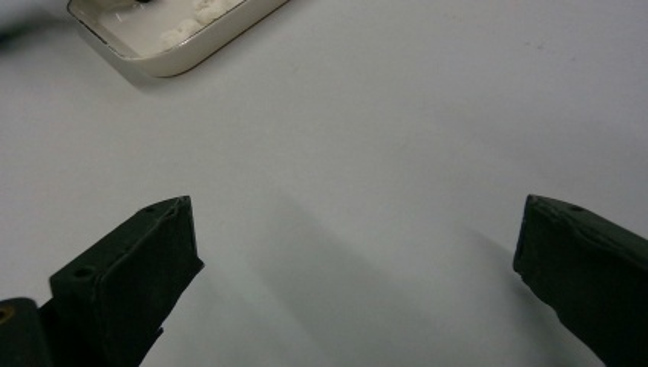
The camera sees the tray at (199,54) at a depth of 18.9 cm.
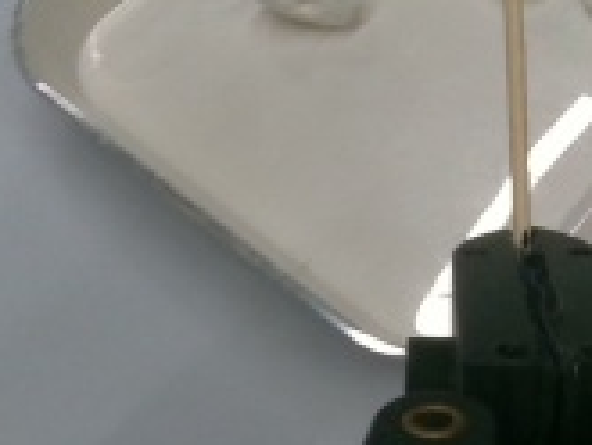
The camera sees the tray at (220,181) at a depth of 19.1 cm.
